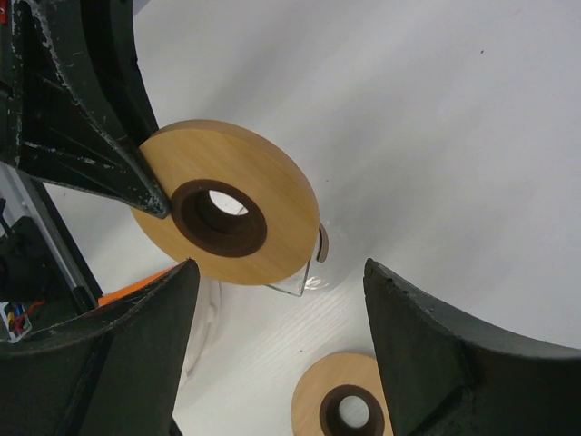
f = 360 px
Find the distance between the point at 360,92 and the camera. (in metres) 0.420 m
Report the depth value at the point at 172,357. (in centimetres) 11.3 cm
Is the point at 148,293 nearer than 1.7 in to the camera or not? no
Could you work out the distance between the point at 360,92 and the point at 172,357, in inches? 15.1 in
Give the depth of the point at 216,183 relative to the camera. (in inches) 7.7 in
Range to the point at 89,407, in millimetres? 65 mm
